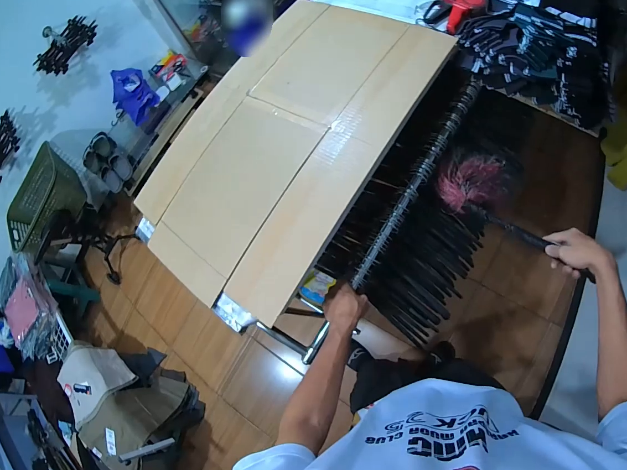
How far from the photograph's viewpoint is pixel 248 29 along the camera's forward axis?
4.142ft

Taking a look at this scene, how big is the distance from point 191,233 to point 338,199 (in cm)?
32.5

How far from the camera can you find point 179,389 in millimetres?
1612

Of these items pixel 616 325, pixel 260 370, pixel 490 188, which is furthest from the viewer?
pixel 260 370

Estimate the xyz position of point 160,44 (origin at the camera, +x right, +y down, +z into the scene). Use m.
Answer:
(-1.068, -1.186, 1.805)

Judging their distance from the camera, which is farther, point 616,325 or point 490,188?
point 490,188

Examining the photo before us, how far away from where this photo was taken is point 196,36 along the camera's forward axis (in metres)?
1.811

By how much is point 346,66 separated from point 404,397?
689mm

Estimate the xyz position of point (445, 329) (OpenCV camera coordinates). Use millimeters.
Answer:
(571, 433, 1391)

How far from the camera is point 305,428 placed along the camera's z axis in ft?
1.402

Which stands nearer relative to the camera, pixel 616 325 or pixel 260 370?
pixel 616 325

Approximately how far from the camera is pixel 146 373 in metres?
1.698

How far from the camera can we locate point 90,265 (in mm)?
2082

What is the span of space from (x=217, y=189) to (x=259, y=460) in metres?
0.521

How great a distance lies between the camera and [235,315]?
62.4 centimetres

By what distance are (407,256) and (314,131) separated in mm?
375

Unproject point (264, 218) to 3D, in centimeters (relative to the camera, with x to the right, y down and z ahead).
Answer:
(-9.4, -3.1, 64.9)

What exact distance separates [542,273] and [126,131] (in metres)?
2.530

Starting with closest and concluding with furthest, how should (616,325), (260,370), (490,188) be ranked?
1. (616,325)
2. (490,188)
3. (260,370)

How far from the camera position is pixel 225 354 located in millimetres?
1667

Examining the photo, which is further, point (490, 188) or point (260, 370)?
point (260, 370)

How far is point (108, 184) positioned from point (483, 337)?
220.8 centimetres

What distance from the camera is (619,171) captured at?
35.26 inches
